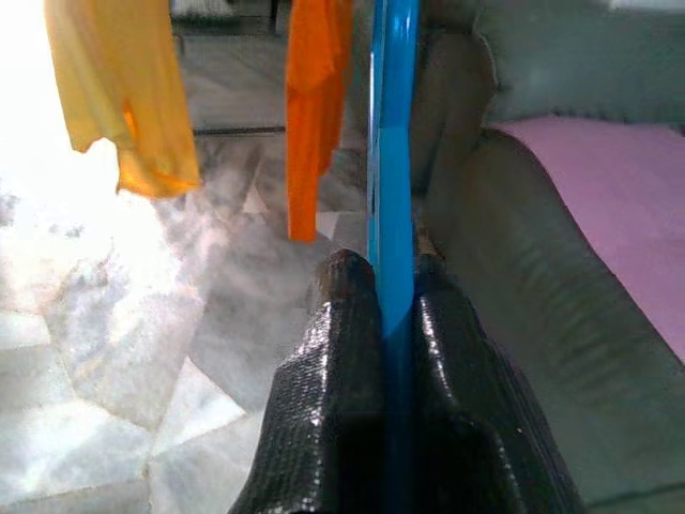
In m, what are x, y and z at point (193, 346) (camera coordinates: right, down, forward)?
(-0.298, 0.184, 0.863)

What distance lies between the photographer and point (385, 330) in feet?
0.23

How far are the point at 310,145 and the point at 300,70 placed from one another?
0.513 feet

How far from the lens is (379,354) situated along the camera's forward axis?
0.06m

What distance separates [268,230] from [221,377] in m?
0.40

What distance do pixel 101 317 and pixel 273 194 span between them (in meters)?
0.52

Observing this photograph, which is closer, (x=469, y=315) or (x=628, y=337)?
(x=469, y=315)

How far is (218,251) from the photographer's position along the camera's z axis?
1.03 meters

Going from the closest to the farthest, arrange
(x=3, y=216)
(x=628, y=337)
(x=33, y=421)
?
(x=628, y=337)
(x=33, y=421)
(x=3, y=216)

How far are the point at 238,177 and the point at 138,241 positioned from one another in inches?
12.98

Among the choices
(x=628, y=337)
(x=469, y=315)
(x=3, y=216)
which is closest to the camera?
(x=469, y=315)

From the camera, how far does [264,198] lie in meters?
1.17

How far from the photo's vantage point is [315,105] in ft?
2.30

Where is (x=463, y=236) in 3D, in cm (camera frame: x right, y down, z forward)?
(24.9, -3.7, 89.5)

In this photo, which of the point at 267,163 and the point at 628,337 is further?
the point at 267,163

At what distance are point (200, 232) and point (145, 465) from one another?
525 millimetres

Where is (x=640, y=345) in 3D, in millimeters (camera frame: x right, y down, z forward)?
(370, 113, 537)

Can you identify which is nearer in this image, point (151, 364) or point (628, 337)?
point (628, 337)

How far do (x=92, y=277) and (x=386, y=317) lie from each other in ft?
3.35

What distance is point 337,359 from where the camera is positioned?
61 mm

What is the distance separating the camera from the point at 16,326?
0.84 m

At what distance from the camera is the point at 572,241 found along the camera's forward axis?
0.62 m

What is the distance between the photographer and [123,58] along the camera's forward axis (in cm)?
69.4
